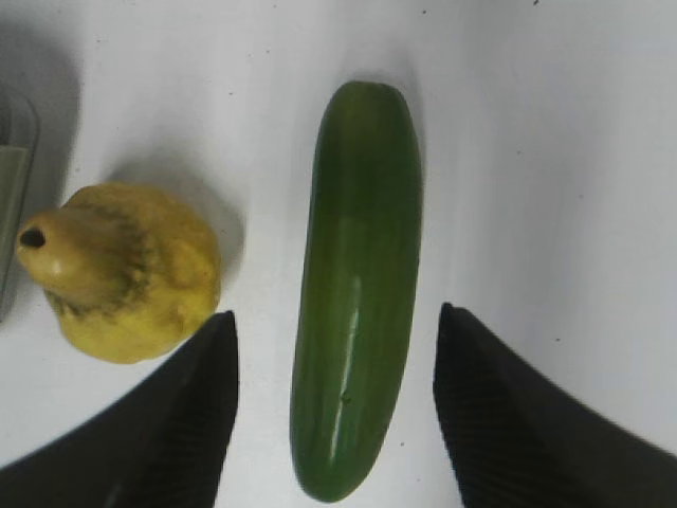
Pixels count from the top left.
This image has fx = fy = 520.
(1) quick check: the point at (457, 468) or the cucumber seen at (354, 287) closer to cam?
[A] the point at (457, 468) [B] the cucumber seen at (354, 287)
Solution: A
